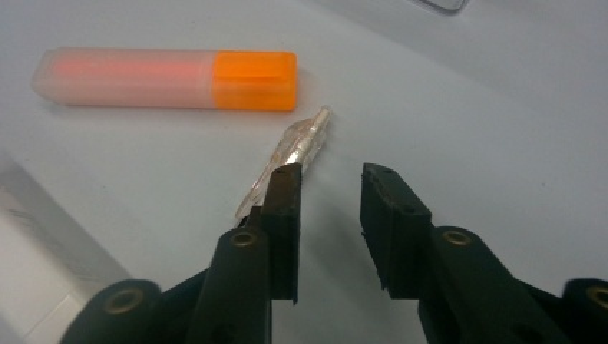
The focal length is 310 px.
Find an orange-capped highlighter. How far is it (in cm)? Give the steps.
Pixel: (165, 79)
Edge pixels: (35, 74), (297, 82)
Size in pixels = √((297 − 35)² + (82 − 74)²) = 262 px
Actual size ≈ 11.5 cm
Distance = focal length × actual size ÷ size in pixels = 310 × 11.5 ÷ 262 = 13.6 cm
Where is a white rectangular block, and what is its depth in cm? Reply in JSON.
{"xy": [27, 264], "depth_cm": 9.4}
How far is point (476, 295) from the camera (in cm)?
5.3
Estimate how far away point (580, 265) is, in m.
0.114
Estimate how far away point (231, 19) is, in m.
0.170
